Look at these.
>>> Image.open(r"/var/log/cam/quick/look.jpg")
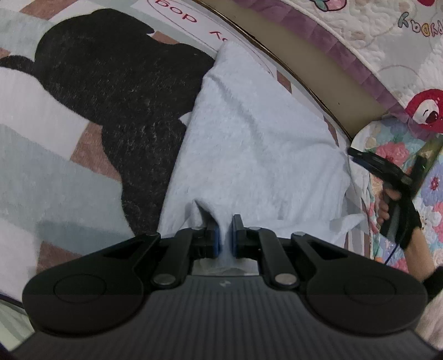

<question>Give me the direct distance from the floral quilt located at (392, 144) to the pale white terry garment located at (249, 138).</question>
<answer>It comes to 549 millimeters.</answer>
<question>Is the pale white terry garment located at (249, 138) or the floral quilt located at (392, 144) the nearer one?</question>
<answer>I'd say the pale white terry garment.</answer>
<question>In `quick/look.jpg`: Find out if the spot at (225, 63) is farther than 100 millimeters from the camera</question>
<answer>Yes.</answer>
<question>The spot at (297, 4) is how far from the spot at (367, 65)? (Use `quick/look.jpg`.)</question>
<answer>It's about 199 millimeters.</answer>
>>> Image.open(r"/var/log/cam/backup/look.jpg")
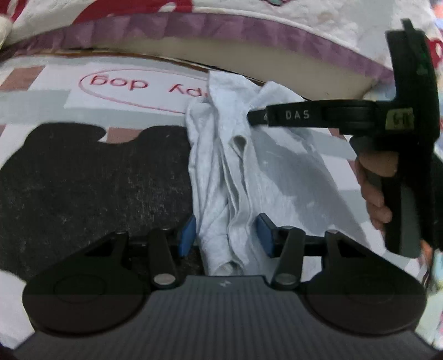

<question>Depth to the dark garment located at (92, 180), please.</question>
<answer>149 millimeters from the camera.</answer>
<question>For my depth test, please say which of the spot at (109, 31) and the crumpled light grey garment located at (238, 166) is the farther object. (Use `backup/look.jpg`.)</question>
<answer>It's the spot at (109, 31).</answer>
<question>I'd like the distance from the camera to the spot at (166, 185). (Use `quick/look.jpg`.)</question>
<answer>Roughly 166 millimeters.</answer>
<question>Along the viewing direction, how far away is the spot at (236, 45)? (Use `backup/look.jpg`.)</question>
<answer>Maybe 301 millimeters.</answer>
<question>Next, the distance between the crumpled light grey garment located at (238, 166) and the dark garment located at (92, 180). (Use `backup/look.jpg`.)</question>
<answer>~127 millimeters</answer>
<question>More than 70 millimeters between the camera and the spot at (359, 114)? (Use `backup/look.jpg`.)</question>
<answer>Yes.</answer>
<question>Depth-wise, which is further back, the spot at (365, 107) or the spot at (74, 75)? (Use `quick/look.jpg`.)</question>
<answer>It would be the spot at (365, 107).</answer>
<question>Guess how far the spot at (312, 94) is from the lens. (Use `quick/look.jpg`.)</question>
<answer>Estimated at 451 millimeters.</answer>
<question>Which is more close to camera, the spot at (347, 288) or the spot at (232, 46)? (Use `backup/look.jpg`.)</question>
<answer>The spot at (347, 288).</answer>
